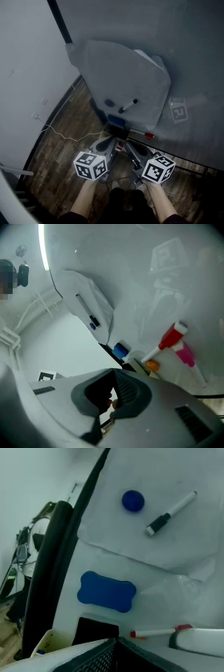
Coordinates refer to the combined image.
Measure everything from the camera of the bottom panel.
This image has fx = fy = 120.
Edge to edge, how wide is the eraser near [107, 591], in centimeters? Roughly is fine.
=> 4cm
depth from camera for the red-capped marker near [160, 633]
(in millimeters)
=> 170mm
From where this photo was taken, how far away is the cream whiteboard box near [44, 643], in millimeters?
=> 141mm
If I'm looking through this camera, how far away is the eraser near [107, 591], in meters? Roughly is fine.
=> 0.15m
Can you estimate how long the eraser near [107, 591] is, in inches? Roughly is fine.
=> 3in
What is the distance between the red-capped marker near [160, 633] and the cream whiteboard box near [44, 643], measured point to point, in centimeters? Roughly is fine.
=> 17cm
